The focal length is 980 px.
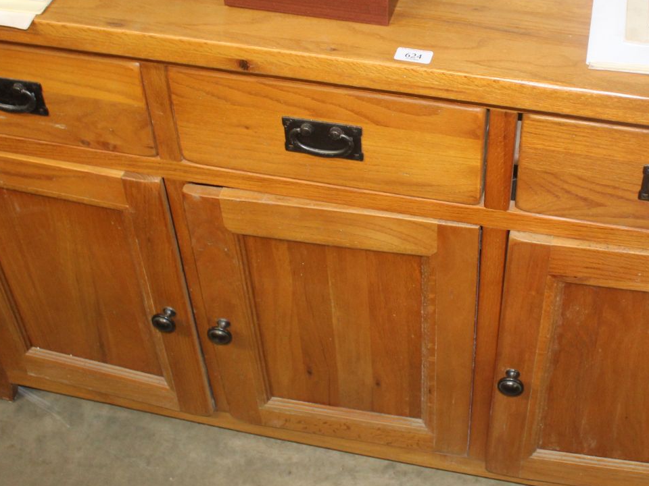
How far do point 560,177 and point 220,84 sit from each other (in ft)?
1.38

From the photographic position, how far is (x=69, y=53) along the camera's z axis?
1.21 metres

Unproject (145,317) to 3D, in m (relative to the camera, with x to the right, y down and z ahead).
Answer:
(-0.28, 0.11, 1.56)

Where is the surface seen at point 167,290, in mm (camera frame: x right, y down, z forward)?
(-231, 69, 1485)

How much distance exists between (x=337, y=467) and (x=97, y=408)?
46 cm

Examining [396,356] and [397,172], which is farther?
[396,356]

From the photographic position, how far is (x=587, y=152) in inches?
43.1

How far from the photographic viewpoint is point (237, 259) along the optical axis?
54.8 inches

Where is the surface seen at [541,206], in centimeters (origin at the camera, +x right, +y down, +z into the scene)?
(26, -4, 117)

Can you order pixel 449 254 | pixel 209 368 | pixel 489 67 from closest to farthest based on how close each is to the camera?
pixel 489 67 < pixel 449 254 < pixel 209 368

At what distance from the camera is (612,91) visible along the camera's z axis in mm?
1009

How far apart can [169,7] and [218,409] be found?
0.77 metres

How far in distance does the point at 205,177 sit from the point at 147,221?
13 centimetres

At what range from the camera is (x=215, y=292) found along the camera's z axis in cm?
146

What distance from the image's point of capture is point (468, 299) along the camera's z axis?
52.0 inches

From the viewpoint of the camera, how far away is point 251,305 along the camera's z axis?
1.46 m

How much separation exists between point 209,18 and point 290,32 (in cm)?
10

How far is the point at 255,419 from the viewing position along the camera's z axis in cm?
167

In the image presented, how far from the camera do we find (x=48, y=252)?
4.99 ft

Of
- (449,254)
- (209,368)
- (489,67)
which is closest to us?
(489,67)

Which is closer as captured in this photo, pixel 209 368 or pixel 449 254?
pixel 449 254

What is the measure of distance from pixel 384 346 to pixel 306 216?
275 mm

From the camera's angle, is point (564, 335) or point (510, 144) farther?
point (564, 335)
